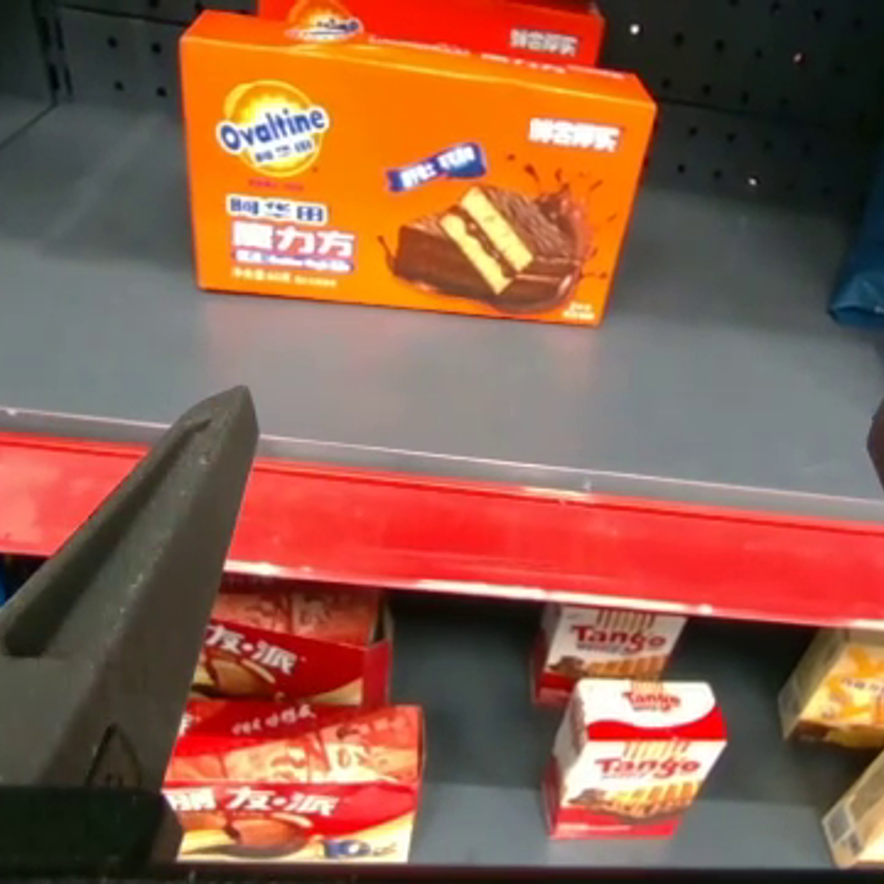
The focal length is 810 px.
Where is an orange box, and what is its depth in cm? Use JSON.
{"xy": [413, 182], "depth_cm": 31.5}
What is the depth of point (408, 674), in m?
0.670
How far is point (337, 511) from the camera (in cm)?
27.4
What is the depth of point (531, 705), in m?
0.670
